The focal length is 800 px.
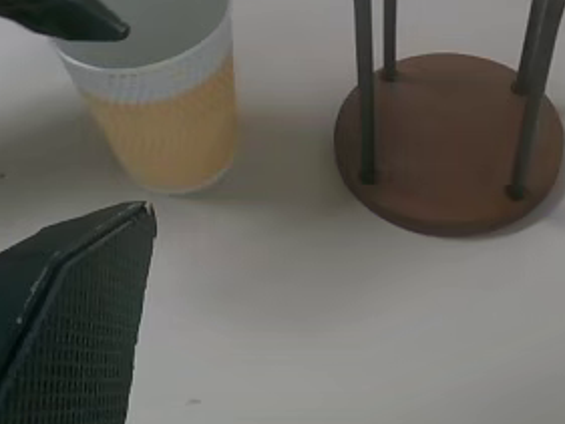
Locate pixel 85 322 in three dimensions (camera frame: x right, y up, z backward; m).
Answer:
(-0.019, -0.011, -0.082)

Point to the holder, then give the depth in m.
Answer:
[455,141], 0.355 m

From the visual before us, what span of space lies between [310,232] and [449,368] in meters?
0.083

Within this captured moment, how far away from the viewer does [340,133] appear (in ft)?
1.203

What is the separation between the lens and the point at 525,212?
0.330 metres

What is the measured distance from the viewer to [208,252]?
33.9cm

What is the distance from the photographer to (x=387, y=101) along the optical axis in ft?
1.225

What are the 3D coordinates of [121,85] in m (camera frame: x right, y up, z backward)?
(-0.059, 0.047, -0.295)

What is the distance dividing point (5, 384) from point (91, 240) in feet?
0.073

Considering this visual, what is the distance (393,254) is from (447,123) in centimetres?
7.4

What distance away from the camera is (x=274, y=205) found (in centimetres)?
35.0

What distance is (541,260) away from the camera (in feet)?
1.048

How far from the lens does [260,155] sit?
36.7 cm

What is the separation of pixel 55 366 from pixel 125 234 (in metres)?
0.022

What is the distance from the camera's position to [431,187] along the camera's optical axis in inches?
13.43
